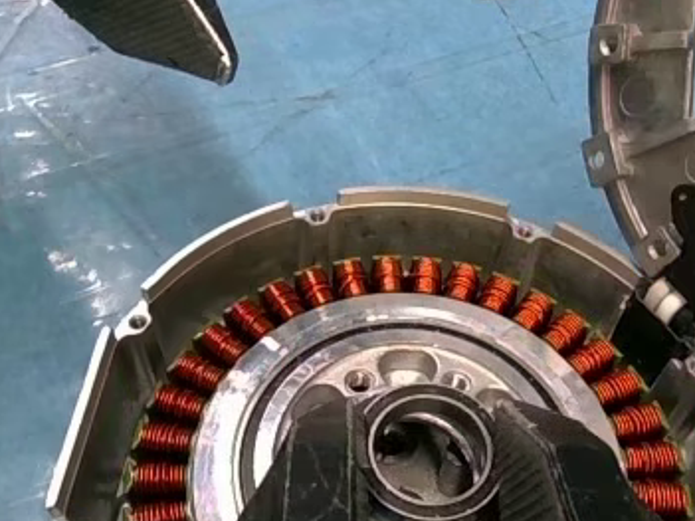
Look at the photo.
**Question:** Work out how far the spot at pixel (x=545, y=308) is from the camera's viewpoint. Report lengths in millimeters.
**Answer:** Maybe 123 mm.

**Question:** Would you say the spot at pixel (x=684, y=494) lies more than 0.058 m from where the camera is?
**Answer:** yes

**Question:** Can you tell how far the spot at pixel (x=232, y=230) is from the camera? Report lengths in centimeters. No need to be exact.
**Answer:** The camera is 12 cm from the spot at pixel (x=232, y=230).

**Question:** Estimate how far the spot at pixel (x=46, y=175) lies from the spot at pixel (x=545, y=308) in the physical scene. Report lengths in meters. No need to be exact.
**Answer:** Looks like 0.12 m.

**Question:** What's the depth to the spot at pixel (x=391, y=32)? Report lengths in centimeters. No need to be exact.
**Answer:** About 22 cm.

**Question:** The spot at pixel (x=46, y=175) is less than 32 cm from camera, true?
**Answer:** yes

